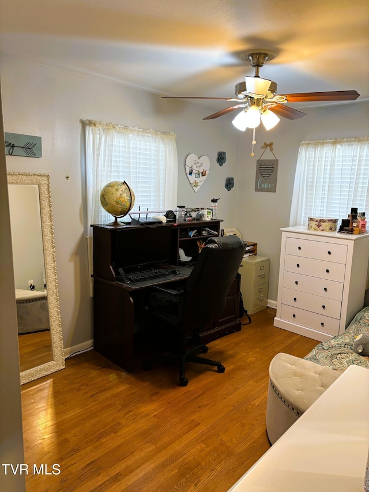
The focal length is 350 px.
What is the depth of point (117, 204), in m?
2.979
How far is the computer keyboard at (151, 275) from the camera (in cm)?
310.9
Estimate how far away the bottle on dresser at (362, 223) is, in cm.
350.6
